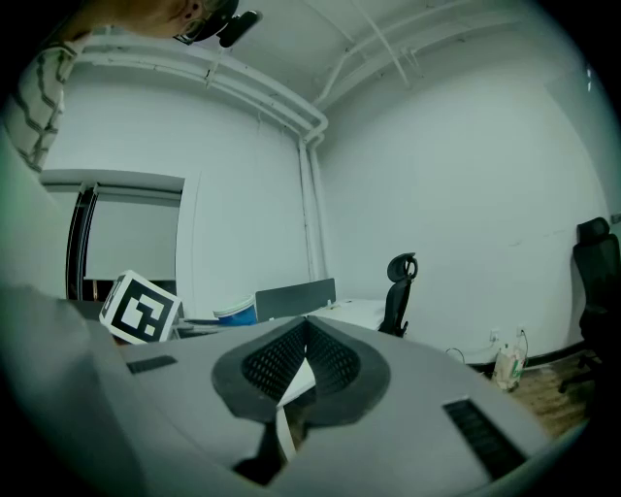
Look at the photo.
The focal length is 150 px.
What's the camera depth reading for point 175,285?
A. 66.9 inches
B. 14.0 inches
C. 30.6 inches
C.
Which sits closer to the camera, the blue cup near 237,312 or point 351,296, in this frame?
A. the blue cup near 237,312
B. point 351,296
A.
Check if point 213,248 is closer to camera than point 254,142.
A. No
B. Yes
B.
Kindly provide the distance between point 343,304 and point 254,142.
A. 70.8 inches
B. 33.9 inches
A.
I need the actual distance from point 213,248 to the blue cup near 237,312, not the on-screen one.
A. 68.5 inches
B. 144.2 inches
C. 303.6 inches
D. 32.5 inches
D.
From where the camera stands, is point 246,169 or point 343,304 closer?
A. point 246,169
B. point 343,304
A.
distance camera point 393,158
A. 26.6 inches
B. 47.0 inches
B.
